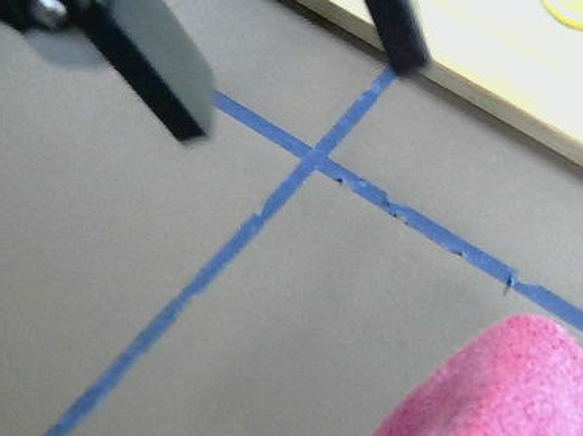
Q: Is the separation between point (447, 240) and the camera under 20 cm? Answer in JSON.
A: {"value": false}
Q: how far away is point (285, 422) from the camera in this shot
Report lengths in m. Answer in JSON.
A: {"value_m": 0.331}
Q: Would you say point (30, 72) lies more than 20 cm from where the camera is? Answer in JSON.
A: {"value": true}
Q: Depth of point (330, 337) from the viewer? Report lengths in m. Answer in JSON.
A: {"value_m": 0.349}
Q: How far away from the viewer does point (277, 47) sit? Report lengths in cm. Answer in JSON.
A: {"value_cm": 44.1}
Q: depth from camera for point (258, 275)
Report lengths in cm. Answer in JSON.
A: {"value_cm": 36.8}
